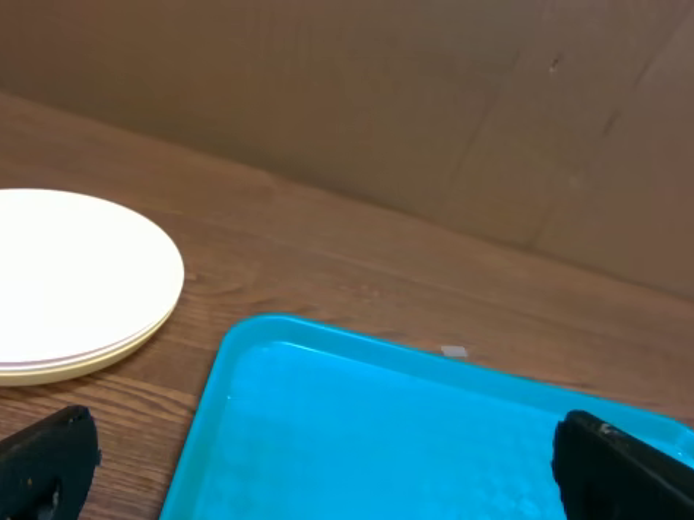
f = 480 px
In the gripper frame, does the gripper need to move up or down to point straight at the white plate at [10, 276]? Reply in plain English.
In gripper coordinates, pointing straight at the white plate at [10, 276] requires the gripper to move down.
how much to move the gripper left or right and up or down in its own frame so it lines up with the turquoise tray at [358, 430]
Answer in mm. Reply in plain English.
To line the gripper up with the turquoise tray at [358, 430] in its own frame, it should move 21 millimetres to the right and 159 millimetres down.
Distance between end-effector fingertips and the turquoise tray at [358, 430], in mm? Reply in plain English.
The turquoise tray at [358, 430] lies roughly 225 millimetres from the fingertips.
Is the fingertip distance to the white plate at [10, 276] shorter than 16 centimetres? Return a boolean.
False
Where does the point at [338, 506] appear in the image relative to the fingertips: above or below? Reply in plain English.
The point at [338, 506] appears below the fingertips in the image.
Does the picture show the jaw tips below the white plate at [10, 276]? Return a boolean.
True.
